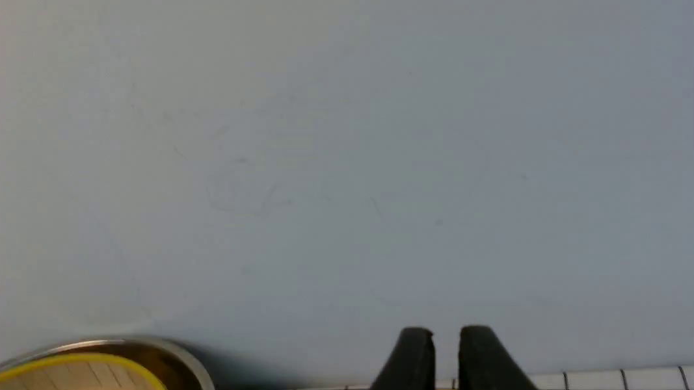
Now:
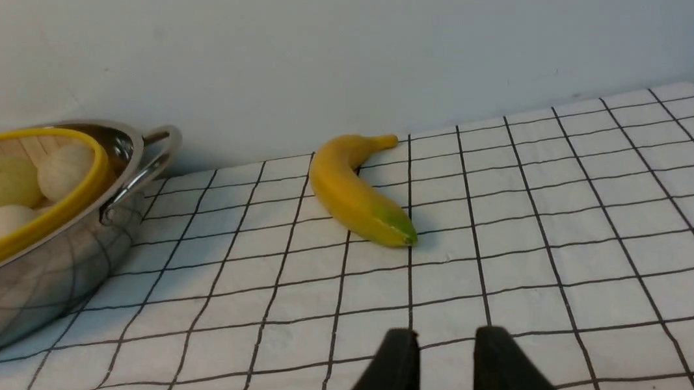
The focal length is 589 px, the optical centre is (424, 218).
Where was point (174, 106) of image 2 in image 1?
[254, 331]
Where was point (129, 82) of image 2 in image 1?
[208, 308]
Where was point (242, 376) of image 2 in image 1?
out of view
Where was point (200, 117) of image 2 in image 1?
[280, 341]
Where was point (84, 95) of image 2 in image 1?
[159, 314]
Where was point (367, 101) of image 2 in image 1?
hidden
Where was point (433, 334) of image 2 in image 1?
out of view
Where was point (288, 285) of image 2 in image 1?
out of view
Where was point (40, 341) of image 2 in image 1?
out of view
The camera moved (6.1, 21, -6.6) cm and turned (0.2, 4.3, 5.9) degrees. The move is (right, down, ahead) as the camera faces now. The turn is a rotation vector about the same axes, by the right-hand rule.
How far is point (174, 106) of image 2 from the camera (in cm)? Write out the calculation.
Match in image 1: (254, 331)
Lens distortion: small
With the camera's turn undone = (254, 331) rotated by (-0.2, -4.3, -5.9) degrees = (218, 356)
Shift in y = 356 - 106 = 250 px
Pixels from centre = 356 - 218 = 138 px
Depth = (focal length * move down - pixels from centre * move ahead) / shift = (589 * 21 - 138 * (-6.6)) / 250 = (12369 - (-910.8)) / 250 = 13279.8 / 250 = 53.1 cm
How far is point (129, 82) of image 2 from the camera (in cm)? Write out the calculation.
Match in image 1: (208, 308)
Lens distortion: small
With the camera's turn undone = (208, 308) rotated by (-0.2, -4.3, -5.9) degrees = (167, 338)
Shift in y = 338 - 82 = 256 px
Pixels from centre = 338 - 218 = 120 px
Depth = (focal length * move down - pixels from centre * move ahead) / shift = (589 * 21 - 120 * (-6.6)) / 256 = (12369 - (-792)) / 256 = 13161 / 256 = 51.4 cm
